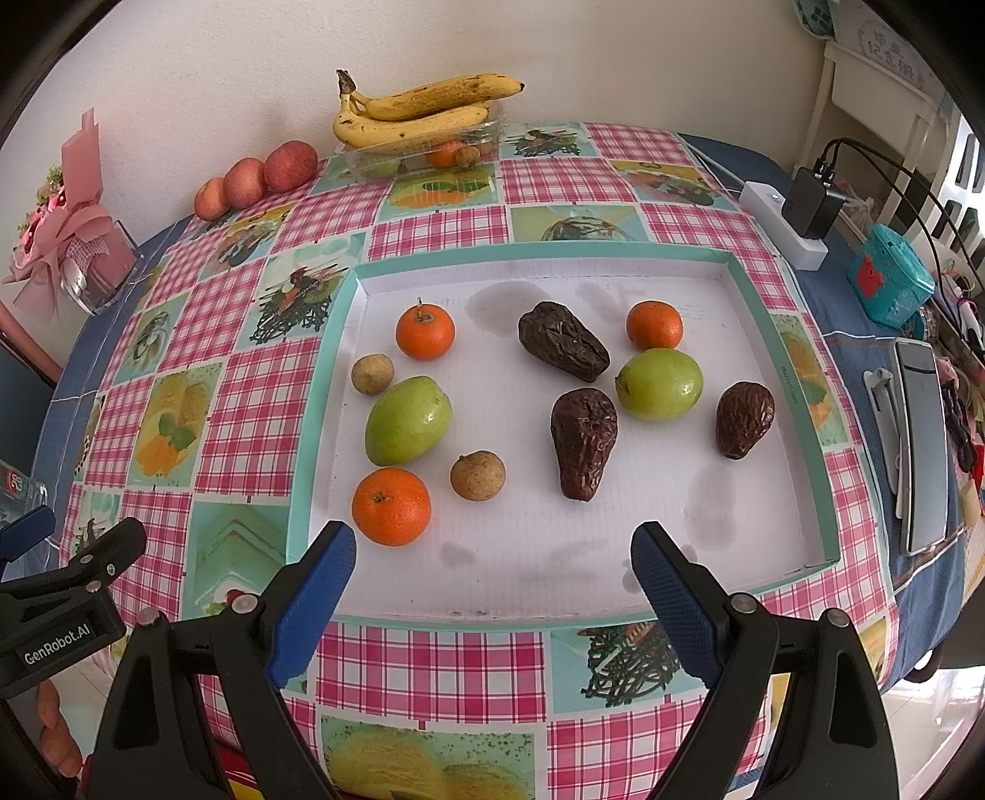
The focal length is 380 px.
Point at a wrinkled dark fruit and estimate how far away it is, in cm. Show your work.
Pixel: (583, 418)
Edge pixels: (584, 388), (584, 500)
Span in pixels = 500 - 388 = 112 px
Real span ≈ 5.5 cm
Depth = focal length * real span / span in pixels = 380 * 5.5 / 112 = 18.7 cm
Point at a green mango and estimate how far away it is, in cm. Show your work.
Pixel: (408, 420)
Edge pixels: (366, 452), (443, 392)
Span in pixels = sqrt((443 - 366)^2 + (452 - 392)^2) = 98 px
Real span ≈ 5.1 cm
Depth = focal length * real span / span in pixels = 380 * 5.1 / 98 = 19.8 cm
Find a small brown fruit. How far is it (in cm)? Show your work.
Pixel: (480, 473)
Edge pixels: (452, 485), (505, 468)
Span in pixels = sqrt((505 - 452)^2 + (485 - 468)^2) = 56 px
Real span ≈ 2.7 cm
Depth = focal length * real span / span in pixels = 380 * 2.7 / 56 = 18.3 cm
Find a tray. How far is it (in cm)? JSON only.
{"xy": [528, 554], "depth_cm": 18.1}
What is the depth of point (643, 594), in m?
0.166
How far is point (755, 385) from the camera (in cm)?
17.3
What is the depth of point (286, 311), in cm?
28.0
